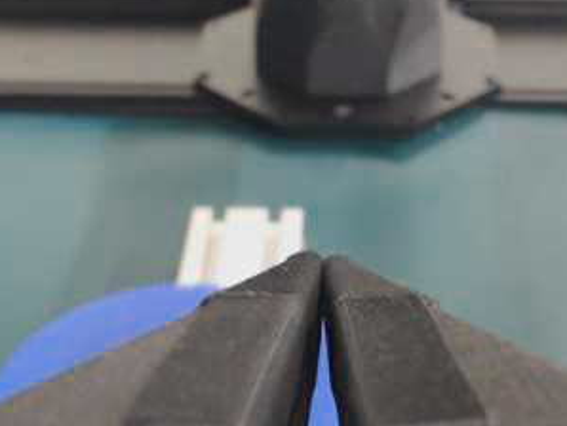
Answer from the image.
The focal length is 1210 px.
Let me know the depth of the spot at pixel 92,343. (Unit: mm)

540 millimetres

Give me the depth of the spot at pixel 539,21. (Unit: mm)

957 millimetres

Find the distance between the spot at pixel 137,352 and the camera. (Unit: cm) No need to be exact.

12 centimetres

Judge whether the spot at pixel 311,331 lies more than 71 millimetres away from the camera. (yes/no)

yes

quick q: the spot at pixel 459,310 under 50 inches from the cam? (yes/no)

yes

